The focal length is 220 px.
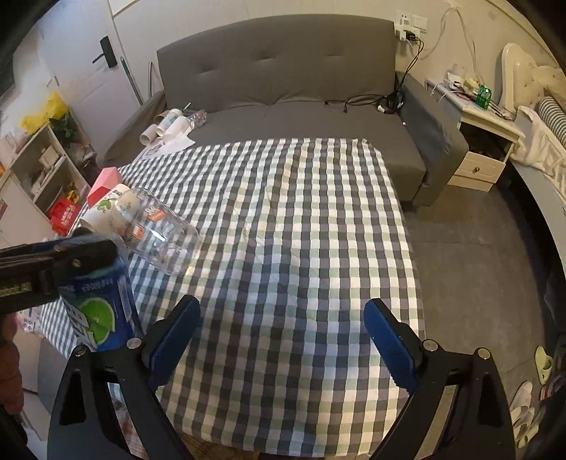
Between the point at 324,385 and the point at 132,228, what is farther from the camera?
the point at 132,228

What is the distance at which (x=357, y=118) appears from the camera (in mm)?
727

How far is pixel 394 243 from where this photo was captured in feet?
0.670

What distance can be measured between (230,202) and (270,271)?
105 mm

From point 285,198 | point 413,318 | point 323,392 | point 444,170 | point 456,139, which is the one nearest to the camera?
point 323,392

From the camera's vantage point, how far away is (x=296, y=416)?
0.422 ft

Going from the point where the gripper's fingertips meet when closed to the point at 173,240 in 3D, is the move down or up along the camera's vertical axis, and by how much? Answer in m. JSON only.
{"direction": "up", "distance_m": 0.033}

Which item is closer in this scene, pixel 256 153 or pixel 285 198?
pixel 285 198

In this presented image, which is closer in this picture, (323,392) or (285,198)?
(323,392)

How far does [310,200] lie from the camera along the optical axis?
24.7 centimetres

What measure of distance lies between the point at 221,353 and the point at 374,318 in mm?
134

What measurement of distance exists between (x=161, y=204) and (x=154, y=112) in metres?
1.067

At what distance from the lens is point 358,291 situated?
0.183 metres

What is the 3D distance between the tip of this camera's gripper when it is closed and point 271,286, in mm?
66

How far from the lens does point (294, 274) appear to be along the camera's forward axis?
0.653 feet

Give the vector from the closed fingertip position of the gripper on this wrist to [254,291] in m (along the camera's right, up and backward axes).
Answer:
(-0.027, -0.012, -0.064)

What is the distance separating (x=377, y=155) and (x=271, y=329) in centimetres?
27.3

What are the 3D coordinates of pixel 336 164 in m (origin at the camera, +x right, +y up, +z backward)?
(0.073, 0.098, -0.278)

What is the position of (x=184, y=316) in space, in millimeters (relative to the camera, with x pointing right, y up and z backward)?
(-45, -36, -88)

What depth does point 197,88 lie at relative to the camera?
2.774 ft

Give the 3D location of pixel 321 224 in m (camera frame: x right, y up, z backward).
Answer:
(0.041, 0.014, -0.227)

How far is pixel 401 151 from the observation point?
61.1 cm

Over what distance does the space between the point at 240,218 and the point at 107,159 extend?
867mm

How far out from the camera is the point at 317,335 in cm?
16.6

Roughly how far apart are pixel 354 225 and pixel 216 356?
7.31 inches

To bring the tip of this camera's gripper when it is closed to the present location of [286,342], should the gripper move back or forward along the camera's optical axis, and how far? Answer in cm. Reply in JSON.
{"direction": "forward", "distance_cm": 3.6}

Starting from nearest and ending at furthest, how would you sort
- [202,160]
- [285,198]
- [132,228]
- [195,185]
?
[132,228] < [285,198] < [195,185] < [202,160]
